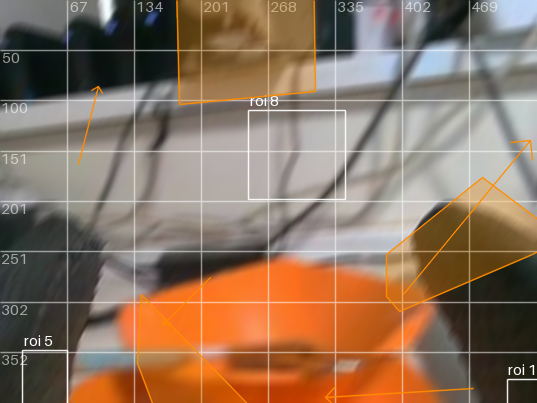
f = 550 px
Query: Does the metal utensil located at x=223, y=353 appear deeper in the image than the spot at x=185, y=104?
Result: no
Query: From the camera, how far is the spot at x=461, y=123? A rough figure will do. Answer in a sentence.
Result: The spot at x=461, y=123 appears at a camera distance of 63 centimetres.
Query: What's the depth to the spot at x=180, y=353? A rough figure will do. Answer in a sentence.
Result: Looking through the camera, the spot at x=180, y=353 is about 28 centimetres away.
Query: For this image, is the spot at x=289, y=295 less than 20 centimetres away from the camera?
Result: no
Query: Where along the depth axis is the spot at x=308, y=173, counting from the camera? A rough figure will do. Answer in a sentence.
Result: The spot at x=308, y=173 has a depth from the camera of 65 centimetres.
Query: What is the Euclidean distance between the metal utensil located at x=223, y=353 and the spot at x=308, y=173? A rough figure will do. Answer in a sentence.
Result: The vector from the metal utensil located at x=223, y=353 to the spot at x=308, y=173 has a length of 37 centimetres.
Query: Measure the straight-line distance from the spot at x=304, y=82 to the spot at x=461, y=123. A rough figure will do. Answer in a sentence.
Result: The straight-line distance between the spot at x=304, y=82 and the spot at x=461, y=123 is 18 centimetres.
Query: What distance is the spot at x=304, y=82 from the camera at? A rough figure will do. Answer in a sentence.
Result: The z-distance from the camera to the spot at x=304, y=82 is 62 centimetres.
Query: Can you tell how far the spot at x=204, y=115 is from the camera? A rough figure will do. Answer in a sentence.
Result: The photo places the spot at x=204, y=115 at a depth of 66 centimetres.
